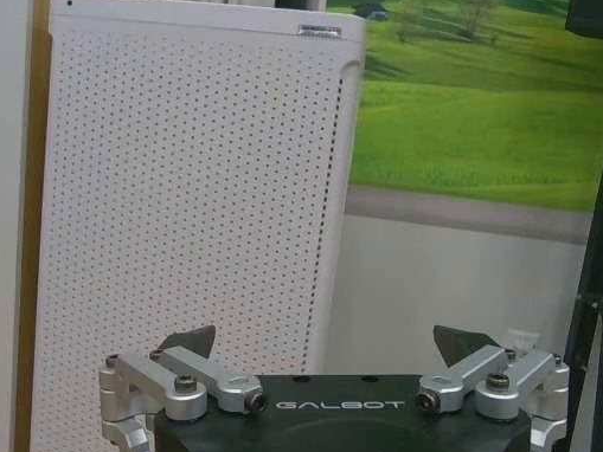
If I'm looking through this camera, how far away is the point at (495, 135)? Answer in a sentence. Its depth is about 121.7cm.
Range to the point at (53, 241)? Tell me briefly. About 86.3cm.
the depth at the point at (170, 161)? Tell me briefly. 81.3cm from the camera.
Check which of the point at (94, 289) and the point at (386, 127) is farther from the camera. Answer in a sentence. My answer is the point at (386, 127).
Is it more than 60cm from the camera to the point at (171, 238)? Yes.
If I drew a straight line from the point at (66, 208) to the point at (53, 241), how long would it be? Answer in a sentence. That's roughly 6.9cm.
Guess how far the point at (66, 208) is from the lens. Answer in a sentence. I'd say 85.2cm.
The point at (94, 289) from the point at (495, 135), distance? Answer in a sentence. My estimate is 102.5cm.
